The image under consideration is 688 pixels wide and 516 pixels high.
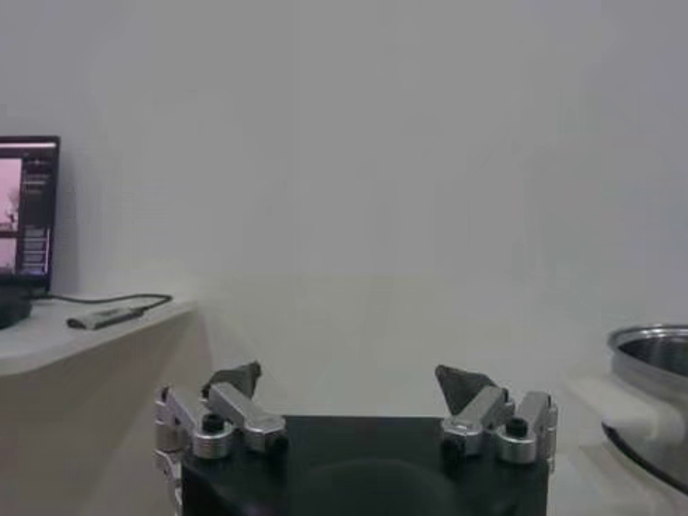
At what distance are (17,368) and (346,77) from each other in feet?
1.753

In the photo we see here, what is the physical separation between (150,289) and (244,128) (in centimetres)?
28.9

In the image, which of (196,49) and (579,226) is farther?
(196,49)

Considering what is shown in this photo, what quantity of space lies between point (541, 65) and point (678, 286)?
0.353 metres

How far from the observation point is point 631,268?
2.075ft

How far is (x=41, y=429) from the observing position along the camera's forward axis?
0.753 meters

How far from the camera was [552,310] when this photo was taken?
647 mm

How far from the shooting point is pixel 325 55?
669 mm

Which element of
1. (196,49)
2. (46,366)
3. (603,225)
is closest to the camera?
(603,225)

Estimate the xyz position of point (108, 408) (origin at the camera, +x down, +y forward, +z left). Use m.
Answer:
(0.245, 0.735, 0.383)

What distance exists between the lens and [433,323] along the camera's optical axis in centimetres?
66.6

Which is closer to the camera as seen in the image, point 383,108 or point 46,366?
point 383,108

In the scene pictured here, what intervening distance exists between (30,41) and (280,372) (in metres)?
0.664

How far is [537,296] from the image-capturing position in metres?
0.649

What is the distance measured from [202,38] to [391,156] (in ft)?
1.111

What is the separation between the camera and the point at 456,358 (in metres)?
0.665

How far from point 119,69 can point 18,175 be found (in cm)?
22.9

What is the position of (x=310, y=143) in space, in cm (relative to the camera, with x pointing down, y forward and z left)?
(-16.7, 67.6, 5.0)

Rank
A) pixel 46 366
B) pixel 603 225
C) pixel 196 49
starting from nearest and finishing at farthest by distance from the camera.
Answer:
pixel 603 225
pixel 196 49
pixel 46 366

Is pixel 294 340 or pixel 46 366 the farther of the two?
pixel 46 366

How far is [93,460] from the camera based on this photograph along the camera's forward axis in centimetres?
74.5

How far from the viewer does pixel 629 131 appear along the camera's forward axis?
0.626 m

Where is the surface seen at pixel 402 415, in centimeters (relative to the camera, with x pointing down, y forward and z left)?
(23.1, 67.8, -8.6)
